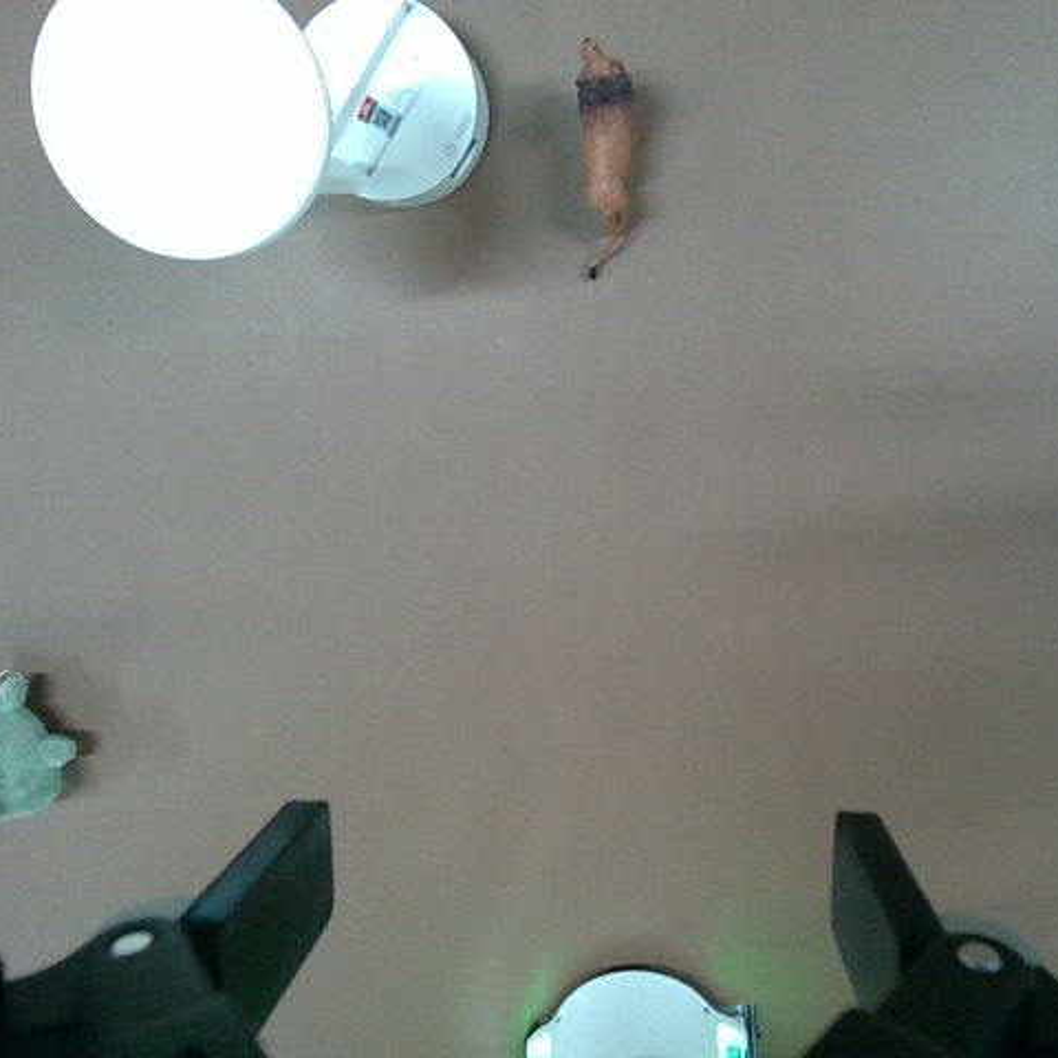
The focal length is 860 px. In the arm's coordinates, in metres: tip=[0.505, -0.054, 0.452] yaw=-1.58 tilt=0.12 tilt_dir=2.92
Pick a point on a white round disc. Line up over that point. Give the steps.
White round disc: at (181, 120)
Spot straight below the gripper: (638, 497)
Offset right in the image ≈ -0.175 m
Offset up in the image ≈ 0.194 m
Image right, in the arm's axes = (cos(yaw), sin(yaw)) = (cos(-1.58), sin(-1.58)) = (-0.009, -1.000)
Image up, in the arm's axes = (-sin(yaw), cos(yaw)) = (1.000, -0.009)
Move = offset right * image right + offset up * image up = -0.175 * (-0.009, -1.000) + 0.194 * (1.000, -0.009) = (0.196, 0.173) m
Goal = tip + move = (0.505, -0.054) + (0.196, 0.173) = (0.701, 0.119) m
Distance to move = sqrt(0.196^2 + 0.173^2) = 0.261 m
Already lined up (within 0.02 m)? 0.261 >= 0.02, so no
